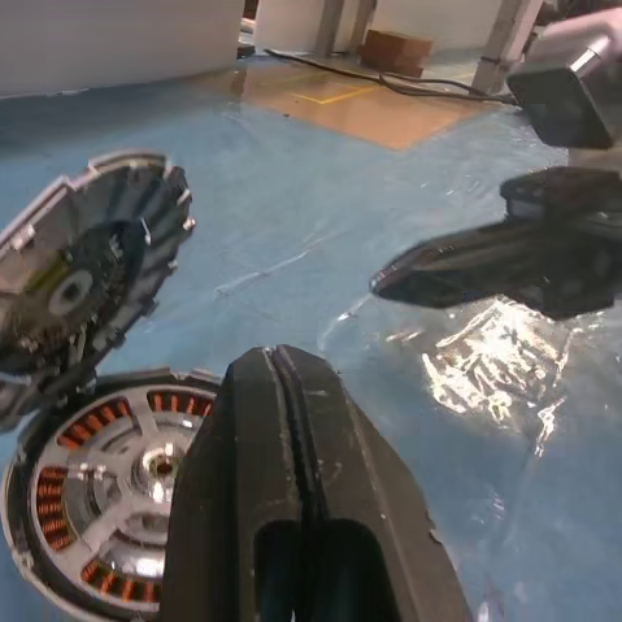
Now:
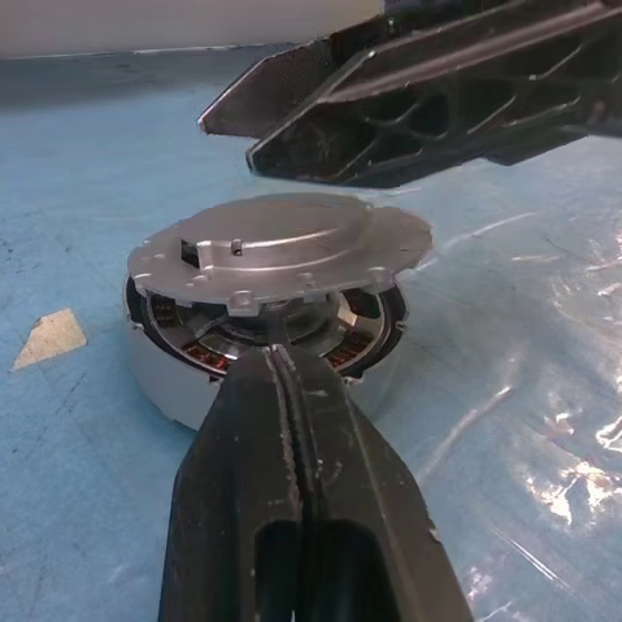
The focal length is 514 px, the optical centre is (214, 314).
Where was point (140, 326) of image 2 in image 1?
[28, 558]
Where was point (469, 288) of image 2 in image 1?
[356, 380]
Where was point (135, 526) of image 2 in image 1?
out of view
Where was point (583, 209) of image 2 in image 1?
hidden
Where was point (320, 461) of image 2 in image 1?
on the gripper
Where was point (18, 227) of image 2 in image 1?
out of view
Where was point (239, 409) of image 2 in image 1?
on the gripper
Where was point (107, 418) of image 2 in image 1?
out of view
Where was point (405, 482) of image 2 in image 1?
on the gripper
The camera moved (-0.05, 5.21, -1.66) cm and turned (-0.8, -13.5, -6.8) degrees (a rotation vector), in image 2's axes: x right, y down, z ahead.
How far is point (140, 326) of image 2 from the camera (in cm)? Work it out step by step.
Same point in image 1: (28, 558)
Lens distortion: small
Corrected for the turn = (28, 558) rotated by (0.8, 13.5, 6.8) degrees = (132, 520)
Disparity in y = 520 - 326 = 194 px
Pixels from centre = 520 - 314 = 206 px
Depth = (focal length * move down - pixels from centre * move ahead) / disparity = (514 * 5.21 - 206 * (-1.66)) / 194 = (2677.94 - (-341.96)) / 194 = 3019.9 / 194 = 15.6 cm
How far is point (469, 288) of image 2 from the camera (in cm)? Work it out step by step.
Same point in image 1: (356, 380)
Lens distortion: small
Corrected for the turn = (356, 380) rotated by (0.8, 13.5, 6.8) degrees = (488, 404)
Disparity in y = 404 - 288 = 116 px
Pixels from centre = 404 - 314 = 90 px
Depth = (focal length * move down - pixels from centre * move ahead) / disparity = (514 * 5.21 - 90 * (-1.66)) / 116 = (2677.94 - (-149.4)) / 116 = 2827.34 / 116 = 24.4 cm
